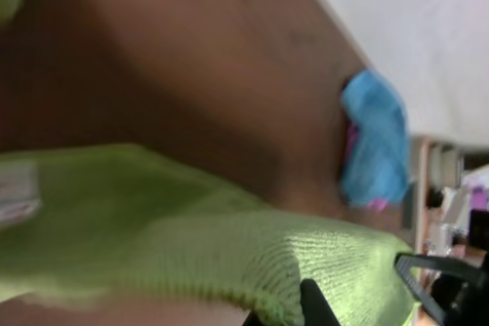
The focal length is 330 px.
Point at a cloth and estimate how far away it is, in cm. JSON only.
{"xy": [375, 171], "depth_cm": 63.5}
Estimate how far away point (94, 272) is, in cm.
19.1
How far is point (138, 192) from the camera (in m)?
0.248
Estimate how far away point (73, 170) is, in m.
0.214
